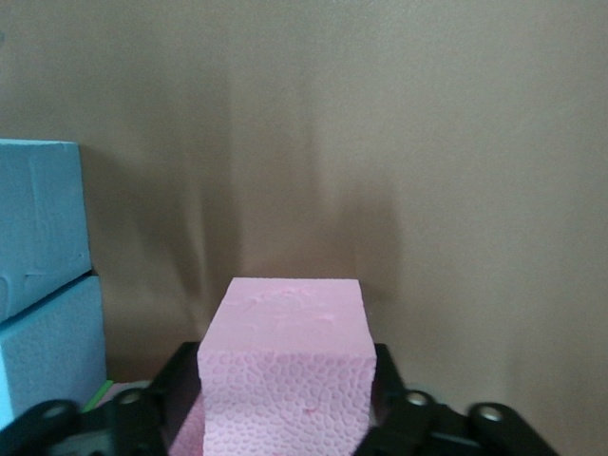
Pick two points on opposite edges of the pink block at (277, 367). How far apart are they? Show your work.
Physical size ≈ 5.8 cm
Edges: (199, 367), (374, 367)
Size in the image = 374 − 199 = 175 px
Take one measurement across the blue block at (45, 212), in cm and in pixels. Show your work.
Physical size ≈ 6.1 cm
Edges: (45, 142), (45, 295)
Size in the image = 295 − 142 = 153 px
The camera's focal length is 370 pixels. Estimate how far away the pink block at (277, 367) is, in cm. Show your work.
Depth = focal length × physical size ÷ size in the image = 370 × 5.8 ÷ 175 = 12.3 cm
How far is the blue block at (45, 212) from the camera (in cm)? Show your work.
Depth = focal length × physical size ÷ size in the image = 370 × 6.1 ÷ 153 = 14.8 cm
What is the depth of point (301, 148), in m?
0.159
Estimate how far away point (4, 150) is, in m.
0.125
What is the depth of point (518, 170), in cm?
16.0
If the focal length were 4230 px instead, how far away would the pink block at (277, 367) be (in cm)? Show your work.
Depth = focal length × physical size ÷ size in the image = 4230 × 5.8 ÷ 175 = 140.2 cm
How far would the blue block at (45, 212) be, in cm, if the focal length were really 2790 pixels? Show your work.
Depth = focal length × physical size ÷ size in the image = 2790 × 6.1 ÷ 153 = 111.2 cm
